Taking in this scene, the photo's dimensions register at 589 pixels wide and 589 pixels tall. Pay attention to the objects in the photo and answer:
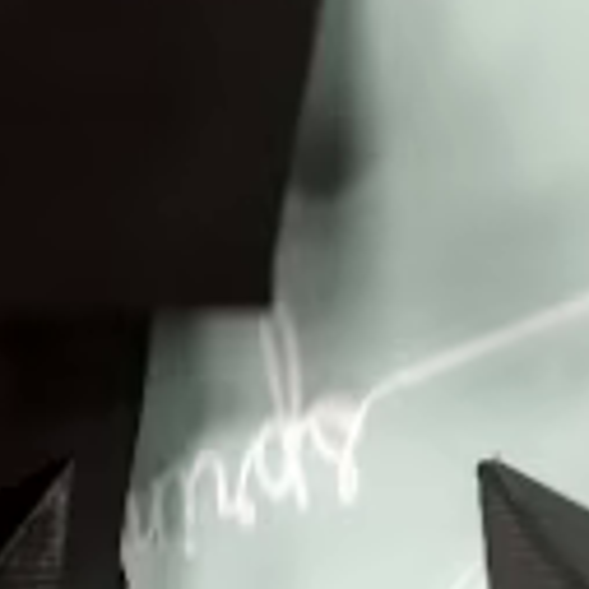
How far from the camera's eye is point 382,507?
22.9cm

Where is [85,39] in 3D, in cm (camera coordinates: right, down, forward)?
(-4.1, -5.0, 20.8)

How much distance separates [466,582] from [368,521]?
2.4 cm

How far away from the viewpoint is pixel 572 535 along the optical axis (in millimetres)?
160

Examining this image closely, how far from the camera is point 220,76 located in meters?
0.204

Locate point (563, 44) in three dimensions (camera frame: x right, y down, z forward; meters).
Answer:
(0.046, -0.043, 0.182)

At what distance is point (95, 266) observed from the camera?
21.8 centimetres

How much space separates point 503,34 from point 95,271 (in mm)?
93

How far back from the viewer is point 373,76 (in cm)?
20.1

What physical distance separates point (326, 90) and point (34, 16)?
0.060m

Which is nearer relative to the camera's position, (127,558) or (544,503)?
(544,503)

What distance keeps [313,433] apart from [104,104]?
0.083 m

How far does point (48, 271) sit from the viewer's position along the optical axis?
0.220 metres

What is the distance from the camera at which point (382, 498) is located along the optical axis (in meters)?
0.228

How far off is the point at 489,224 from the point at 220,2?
0.066 meters

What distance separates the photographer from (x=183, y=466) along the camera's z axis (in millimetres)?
255

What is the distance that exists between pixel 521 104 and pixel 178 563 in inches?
5.69

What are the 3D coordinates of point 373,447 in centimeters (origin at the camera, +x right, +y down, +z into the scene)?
(1.7, 3.2, 22.6)

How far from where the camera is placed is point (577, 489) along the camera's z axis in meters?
0.205

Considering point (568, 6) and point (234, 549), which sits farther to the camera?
point (234, 549)

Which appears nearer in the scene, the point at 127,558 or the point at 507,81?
the point at 507,81
